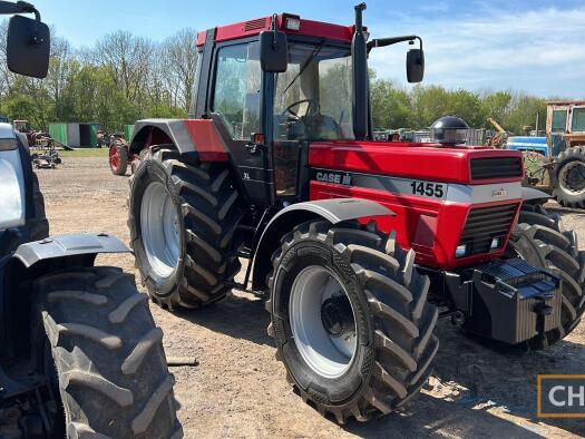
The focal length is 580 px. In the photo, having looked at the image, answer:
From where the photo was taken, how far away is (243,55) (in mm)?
5189

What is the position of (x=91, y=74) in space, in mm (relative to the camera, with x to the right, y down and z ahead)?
(-17014, -12373, 50906)

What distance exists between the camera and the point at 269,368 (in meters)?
4.39

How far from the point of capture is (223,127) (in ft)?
17.9

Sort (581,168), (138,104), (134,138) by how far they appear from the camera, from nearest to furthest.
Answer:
1. (134,138)
2. (581,168)
3. (138,104)

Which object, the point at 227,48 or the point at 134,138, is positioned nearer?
the point at 227,48

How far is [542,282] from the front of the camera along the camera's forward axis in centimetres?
381

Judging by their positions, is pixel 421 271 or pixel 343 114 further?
pixel 343 114

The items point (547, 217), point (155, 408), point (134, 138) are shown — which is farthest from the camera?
point (134, 138)

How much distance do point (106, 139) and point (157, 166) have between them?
38480 millimetres

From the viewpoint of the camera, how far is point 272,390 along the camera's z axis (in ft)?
13.3

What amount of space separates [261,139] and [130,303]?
278cm

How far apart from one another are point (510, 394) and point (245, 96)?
10.5ft

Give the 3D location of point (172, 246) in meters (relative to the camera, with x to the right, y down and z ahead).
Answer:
(-1.22, 0.28, 6.04)

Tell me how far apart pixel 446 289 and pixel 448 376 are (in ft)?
2.72

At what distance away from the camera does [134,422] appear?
6.97ft

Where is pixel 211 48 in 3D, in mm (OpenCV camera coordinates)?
(-765, -1616, 5582)

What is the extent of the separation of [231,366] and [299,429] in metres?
1.03

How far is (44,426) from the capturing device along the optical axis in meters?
2.36

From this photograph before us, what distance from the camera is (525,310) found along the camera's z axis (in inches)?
140

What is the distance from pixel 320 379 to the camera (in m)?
3.77

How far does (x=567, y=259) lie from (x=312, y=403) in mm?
2155

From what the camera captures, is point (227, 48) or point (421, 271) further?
point (227, 48)
